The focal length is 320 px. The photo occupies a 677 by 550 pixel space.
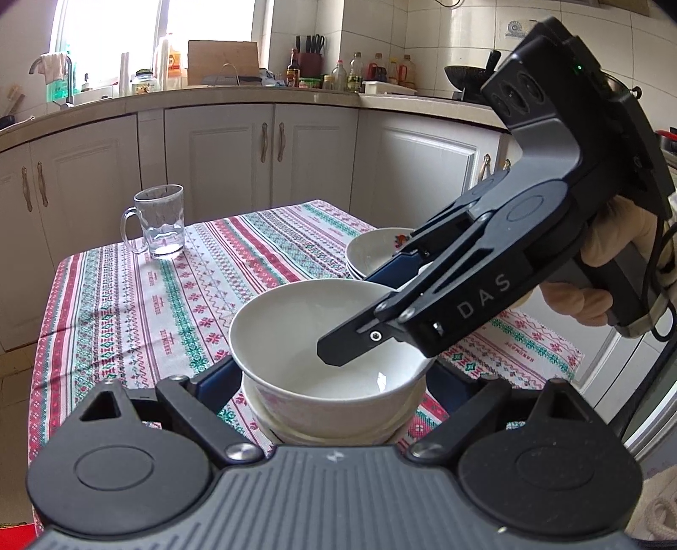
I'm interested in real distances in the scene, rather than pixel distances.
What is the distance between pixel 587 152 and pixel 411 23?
181.8 centimetres

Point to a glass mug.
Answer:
(159, 222)

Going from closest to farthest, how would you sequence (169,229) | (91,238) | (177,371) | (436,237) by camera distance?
(436,237) < (177,371) < (169,229) < (91,238)

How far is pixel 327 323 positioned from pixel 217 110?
3.099ft

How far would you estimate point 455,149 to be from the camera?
84.7cm

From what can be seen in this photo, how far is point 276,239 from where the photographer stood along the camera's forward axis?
0.503 metres

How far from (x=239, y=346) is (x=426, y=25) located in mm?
1805

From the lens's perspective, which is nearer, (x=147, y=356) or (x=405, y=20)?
(x=147, y=356)

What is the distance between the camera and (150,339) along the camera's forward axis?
11.22 inches

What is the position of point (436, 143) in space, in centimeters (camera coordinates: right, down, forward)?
(32.2, -45.3, 89.7)

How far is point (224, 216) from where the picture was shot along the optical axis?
1.053 metres

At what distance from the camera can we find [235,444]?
0.061 meters

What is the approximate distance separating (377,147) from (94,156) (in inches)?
39.20

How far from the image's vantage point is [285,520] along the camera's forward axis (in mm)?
39

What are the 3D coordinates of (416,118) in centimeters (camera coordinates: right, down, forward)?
(27.2, -56.0, 92.7)

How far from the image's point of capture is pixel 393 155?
1.069 metres

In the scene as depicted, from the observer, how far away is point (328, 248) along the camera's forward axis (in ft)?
1.601

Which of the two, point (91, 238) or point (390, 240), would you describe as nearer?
point (390, 240)

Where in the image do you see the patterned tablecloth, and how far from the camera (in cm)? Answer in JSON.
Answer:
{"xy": [140, 296], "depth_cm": 34.4}

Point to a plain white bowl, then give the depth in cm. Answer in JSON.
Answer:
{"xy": [282, 345], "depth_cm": 18.3}
